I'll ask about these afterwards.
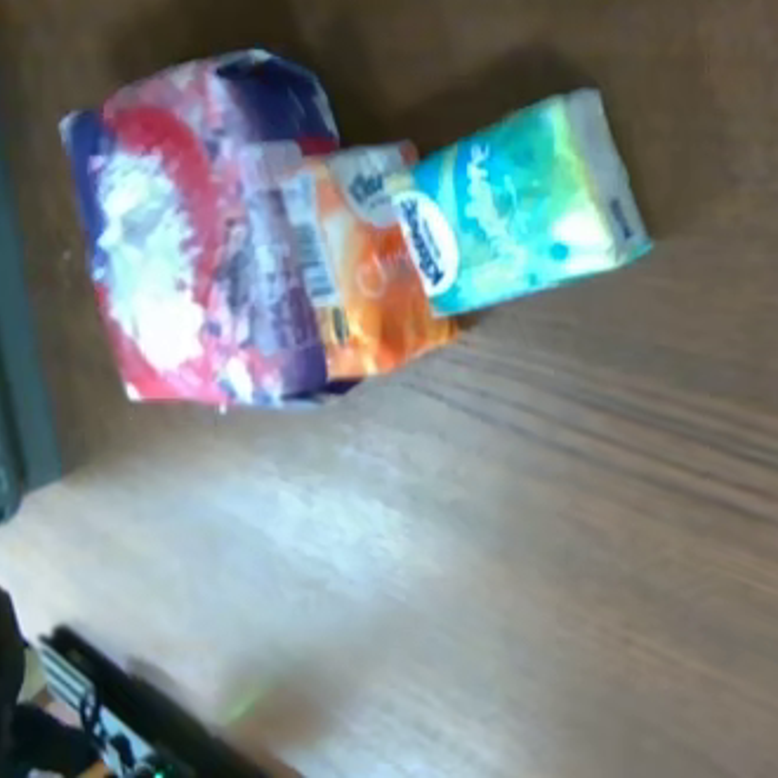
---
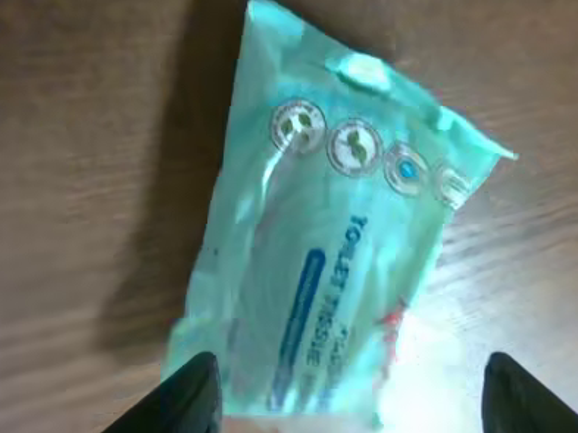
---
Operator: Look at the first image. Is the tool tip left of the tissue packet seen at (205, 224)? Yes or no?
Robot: no
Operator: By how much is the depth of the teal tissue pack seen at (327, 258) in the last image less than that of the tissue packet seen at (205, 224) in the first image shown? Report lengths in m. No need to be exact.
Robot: 0.16 m
